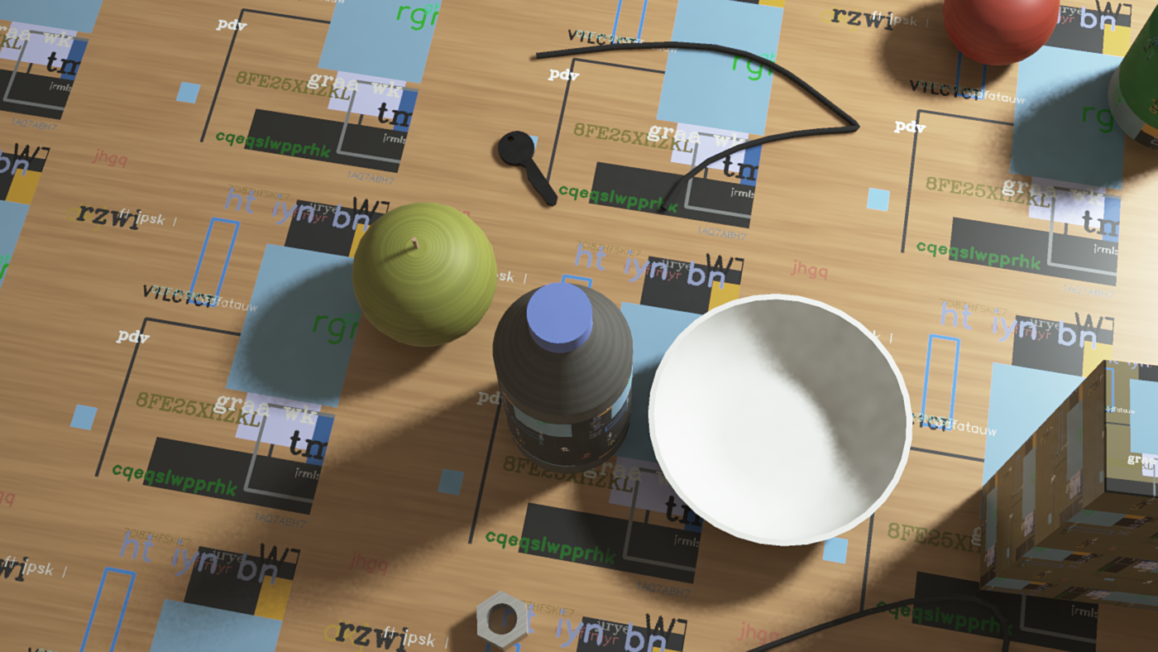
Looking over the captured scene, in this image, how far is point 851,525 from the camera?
73.1 centimetres

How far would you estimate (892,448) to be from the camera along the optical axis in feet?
2.486

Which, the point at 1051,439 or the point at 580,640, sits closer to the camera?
the point at 1051,439

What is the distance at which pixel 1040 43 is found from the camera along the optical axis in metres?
0.836

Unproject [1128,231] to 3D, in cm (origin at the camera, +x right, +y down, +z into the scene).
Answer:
(31.9, -5.5, 83.0)

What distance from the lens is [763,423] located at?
788 mm

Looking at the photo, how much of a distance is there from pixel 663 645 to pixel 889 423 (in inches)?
6.65

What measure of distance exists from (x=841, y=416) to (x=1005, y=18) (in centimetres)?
25.0

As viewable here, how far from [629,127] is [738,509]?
0.245 metres

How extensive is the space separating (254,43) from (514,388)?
335 millimetres

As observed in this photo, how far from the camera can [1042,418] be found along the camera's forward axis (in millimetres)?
790

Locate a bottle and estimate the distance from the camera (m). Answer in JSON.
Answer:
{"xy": [565, 376], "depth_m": 0.672}

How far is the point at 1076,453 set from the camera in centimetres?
60.8

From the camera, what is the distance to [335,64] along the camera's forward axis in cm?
88.1

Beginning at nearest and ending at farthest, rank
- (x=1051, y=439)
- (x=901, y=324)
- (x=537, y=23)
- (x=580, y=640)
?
(x=1051, y=439)
(x=580, y=640)
(x=901, y=324)
(x=537, y=23)

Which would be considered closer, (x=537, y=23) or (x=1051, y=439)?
(x=1051, y=439)

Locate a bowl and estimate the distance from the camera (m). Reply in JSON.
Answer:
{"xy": [780, 419], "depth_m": 0.789}

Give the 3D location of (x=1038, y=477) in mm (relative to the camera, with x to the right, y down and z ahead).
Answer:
(214, 70, 664)

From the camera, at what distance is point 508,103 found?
86.9 cm
